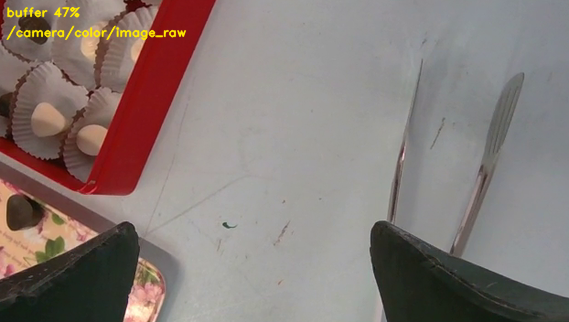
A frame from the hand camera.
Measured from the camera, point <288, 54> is 34 centimetres away.
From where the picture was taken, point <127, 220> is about 34 centimetres away.
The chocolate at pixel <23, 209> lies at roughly 34 centimetres from the camera.
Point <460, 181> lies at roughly 30 centimetres from the camera.
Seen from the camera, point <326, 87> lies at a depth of 33 centimetres.
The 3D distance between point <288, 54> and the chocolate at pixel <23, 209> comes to 28 centimetres.
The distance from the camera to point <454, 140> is 30 centimetres.
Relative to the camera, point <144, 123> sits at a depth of 32 centimetres.
